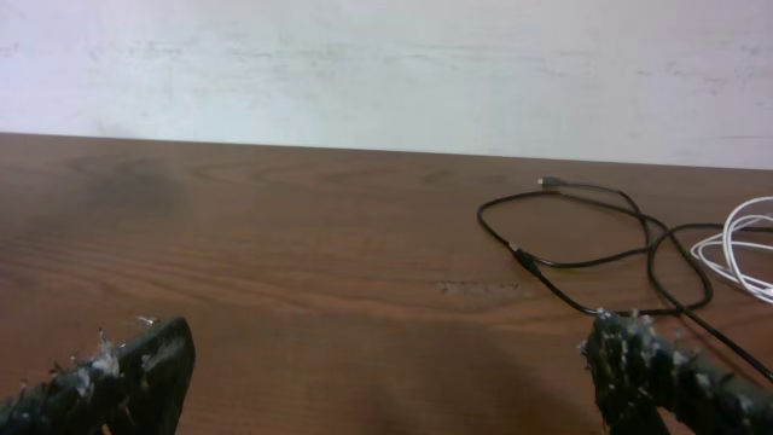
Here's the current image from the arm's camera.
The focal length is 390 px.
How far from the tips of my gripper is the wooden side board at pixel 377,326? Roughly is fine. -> 23 cm.
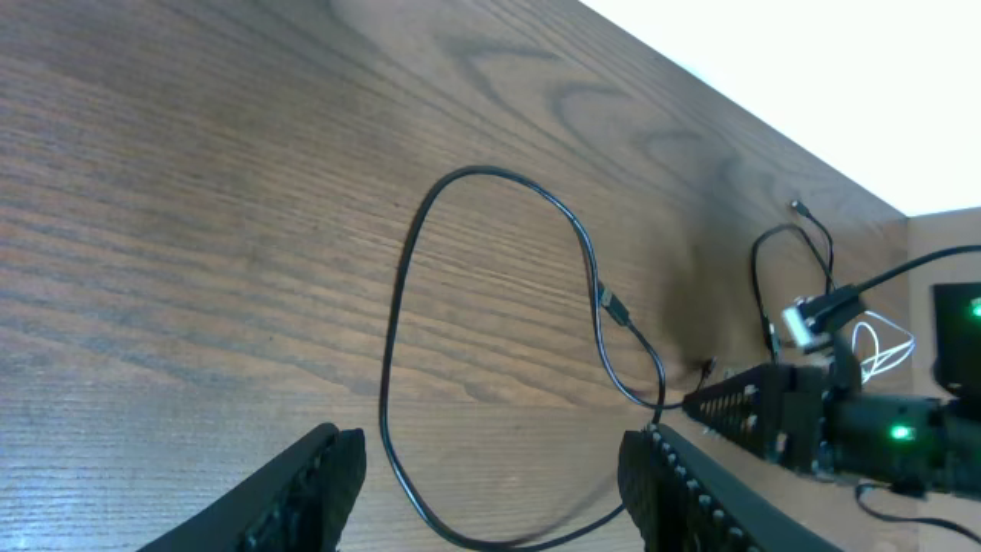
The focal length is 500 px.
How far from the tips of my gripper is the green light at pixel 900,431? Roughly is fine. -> 32 cm.
